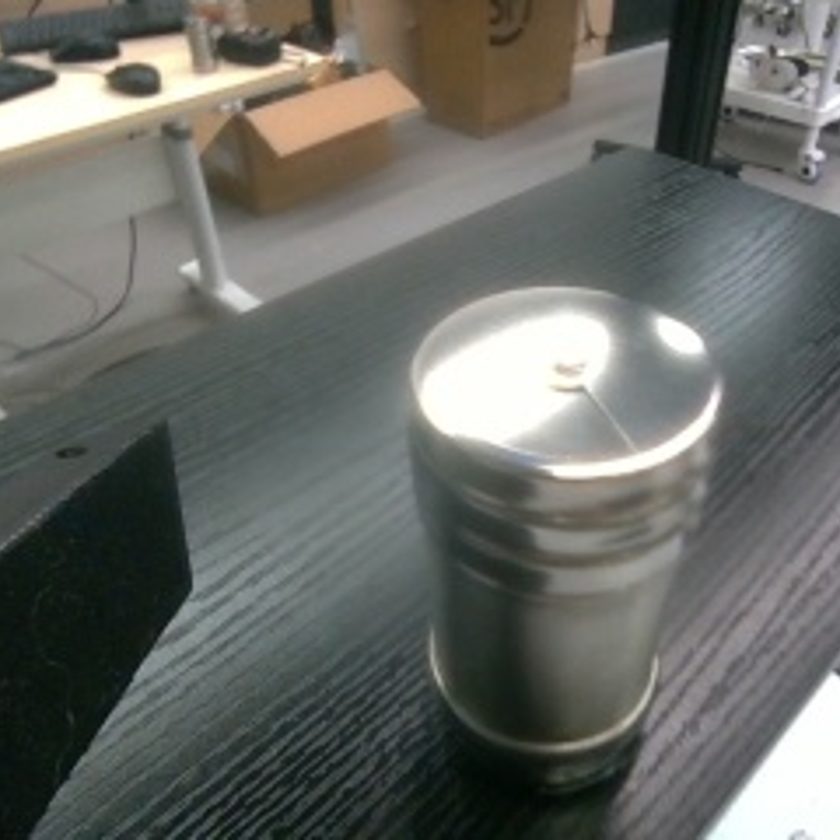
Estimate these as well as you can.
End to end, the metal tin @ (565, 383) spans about 7.9 cm.
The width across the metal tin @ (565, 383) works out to 3.6 cm.
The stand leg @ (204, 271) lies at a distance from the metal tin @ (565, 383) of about 179.3 cm.
